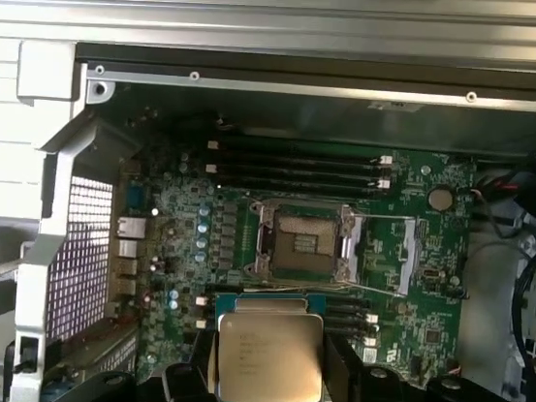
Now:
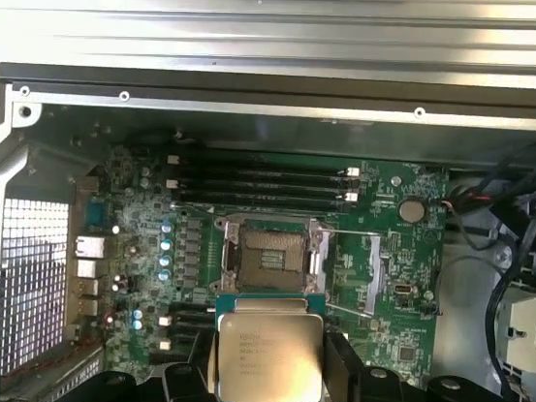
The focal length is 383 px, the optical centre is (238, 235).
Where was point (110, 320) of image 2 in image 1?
[147, 299]
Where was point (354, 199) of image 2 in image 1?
[386, 186]
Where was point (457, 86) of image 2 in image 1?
[510, 72]
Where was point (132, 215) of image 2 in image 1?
[169, 199]
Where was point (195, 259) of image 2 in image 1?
[230, 242]
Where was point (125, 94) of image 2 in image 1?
[195, 74]
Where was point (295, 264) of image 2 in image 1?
[327, 249]
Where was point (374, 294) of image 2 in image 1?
[408, 275]
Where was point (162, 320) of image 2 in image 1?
[199, 299]
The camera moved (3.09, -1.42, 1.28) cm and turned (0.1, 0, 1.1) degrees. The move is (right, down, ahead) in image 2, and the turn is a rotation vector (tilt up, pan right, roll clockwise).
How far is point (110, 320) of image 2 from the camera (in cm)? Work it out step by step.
Match in image 1: (147, 299)
Lens distortion: small
With the camera's turn undone = (147, 299) rotated by (-0.1, 0, -1.1) degrees = (148, 301)
Parallax in x = 148 − 110 = 38 px
Pixels from centre = 148 − 238 = -90 px
Depth = (focal length × move right − pixels from centre × move ahead) / parallax = (383 × 3.09 − (-90) × 1.28) / 38 = (1183.47 − (-115.2)) / 38 = 1298.67 / 38 = 34.2 cm
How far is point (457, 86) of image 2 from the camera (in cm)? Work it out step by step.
Match in image 1: (510, 72)
Lens distortion: small
With the camera's turn undone = (510, 72) rotated by (-0.1, 0, -1.1) degrees = (507, 68)
Parallax in x = 507 − 457 = 50 px
Pixels from centre = 507 − 238 = 269 px
Depth = (focal length × move right − pixels from centre × move ahead) / parallax = (383 × 3.09 − 269 × 1.28) / 50 = (1183.47 − 344.32) / 50 = 839.15 / 50 = 16.8 cm
